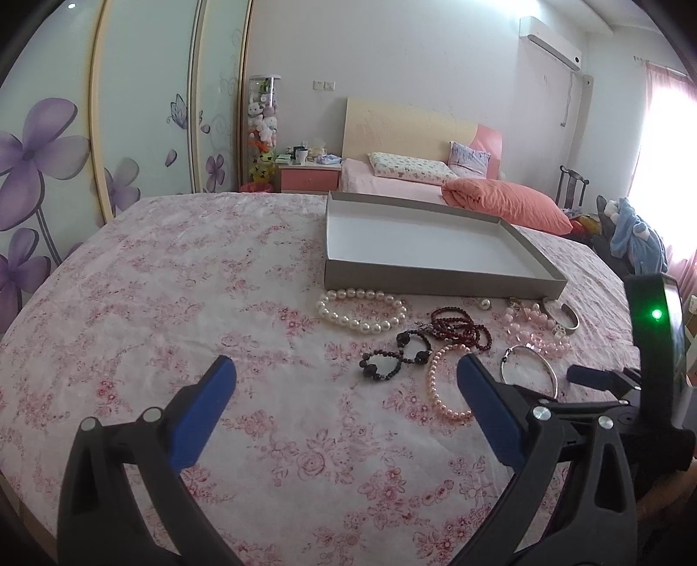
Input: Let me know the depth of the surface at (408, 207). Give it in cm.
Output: 42.0 cm
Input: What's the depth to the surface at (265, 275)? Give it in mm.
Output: 268 mm
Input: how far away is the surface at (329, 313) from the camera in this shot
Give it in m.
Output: 0.225 m
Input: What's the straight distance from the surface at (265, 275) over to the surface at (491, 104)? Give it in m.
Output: 2.666 m
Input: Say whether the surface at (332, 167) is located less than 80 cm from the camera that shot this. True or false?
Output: false
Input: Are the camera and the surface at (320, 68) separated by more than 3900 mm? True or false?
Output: false
